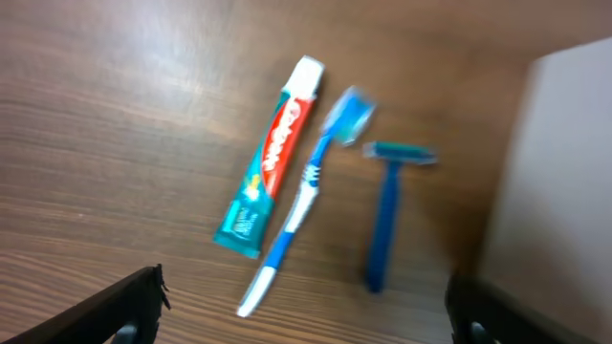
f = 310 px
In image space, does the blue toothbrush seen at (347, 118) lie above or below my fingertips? Above
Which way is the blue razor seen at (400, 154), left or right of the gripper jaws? Right
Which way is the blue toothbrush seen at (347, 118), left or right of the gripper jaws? Right
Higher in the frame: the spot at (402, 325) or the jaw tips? The jaw tips
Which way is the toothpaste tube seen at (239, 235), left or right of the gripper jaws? Left
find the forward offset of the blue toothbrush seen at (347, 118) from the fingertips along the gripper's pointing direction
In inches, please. 5.4 in
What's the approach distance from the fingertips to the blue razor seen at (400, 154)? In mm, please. 126 mm
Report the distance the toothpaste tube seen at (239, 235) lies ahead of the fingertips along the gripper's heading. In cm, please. 11.1 cm
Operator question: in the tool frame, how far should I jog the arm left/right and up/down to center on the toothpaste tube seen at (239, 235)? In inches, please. Left 1.9 in / down 2.7 in
